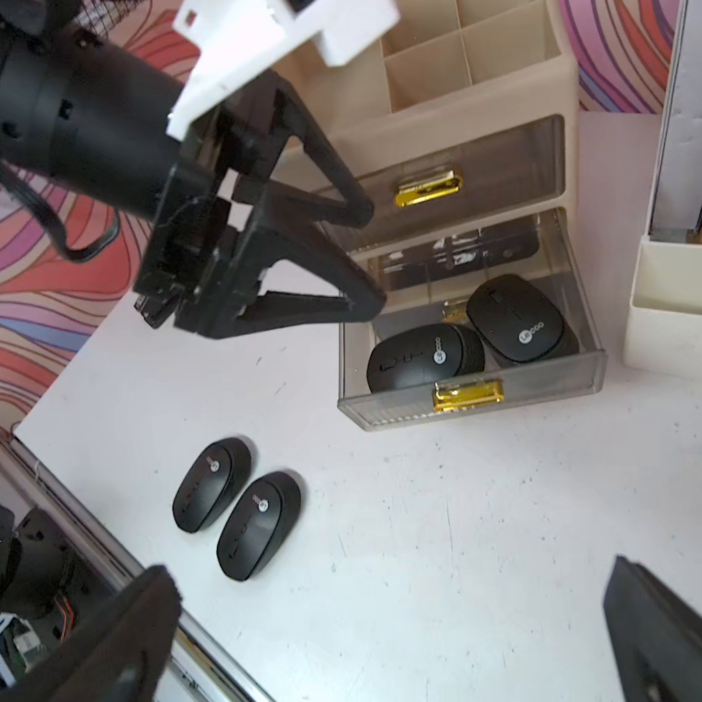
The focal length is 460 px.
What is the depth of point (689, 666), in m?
0.071
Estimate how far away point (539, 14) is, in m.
0.312
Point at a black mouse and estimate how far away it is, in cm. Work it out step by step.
Position in the image: (267, 509)
Edges: (233, 509), (283, 540)
Apparent size = √((283 - 233)² + (540 - 509)²) = 59 px
True size ≈ 5.9 cm
Depth = focal length · true size / apparent size = 460 · 5.9 / 59 = 46.0 cm
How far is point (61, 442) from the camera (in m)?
0.618
